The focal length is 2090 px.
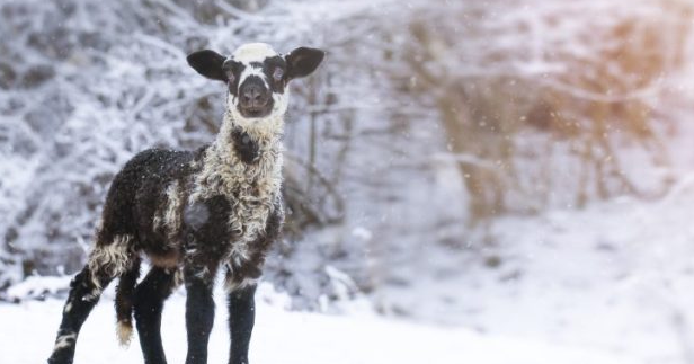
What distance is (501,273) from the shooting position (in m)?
27.2

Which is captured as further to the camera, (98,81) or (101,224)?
(98,81)

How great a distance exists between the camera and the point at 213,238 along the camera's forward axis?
910 centimetres

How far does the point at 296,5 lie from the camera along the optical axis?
2272cm

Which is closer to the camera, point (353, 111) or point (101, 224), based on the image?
point (101, 224)

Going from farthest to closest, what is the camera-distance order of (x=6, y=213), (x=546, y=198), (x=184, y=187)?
(x=546, y=198), (x=6, y=213), (x=184, y=187)

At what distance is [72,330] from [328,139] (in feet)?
49.1

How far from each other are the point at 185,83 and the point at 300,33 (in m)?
1.52

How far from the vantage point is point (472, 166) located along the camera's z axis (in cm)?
2720

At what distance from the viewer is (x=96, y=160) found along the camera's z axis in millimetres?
21746

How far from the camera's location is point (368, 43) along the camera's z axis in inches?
984

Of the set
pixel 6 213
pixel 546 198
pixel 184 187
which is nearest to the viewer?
pixel 184 187

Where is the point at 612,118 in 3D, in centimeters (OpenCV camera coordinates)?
(333, -79, 2642)

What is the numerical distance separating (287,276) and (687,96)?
5911 mm

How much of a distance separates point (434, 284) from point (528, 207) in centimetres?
159

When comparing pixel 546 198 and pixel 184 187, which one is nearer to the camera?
pixel 184 187

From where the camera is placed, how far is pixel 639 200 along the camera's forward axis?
25.9 meters

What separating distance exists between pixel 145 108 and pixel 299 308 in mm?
2708

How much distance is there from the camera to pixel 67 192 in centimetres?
2248

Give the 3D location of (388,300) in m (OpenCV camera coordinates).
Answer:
(0.51, 1.46, 25.87)

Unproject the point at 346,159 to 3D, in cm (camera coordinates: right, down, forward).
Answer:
(-1, -27, 2551)

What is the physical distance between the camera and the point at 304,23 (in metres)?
22.8

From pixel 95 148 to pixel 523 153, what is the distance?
7.14 meters
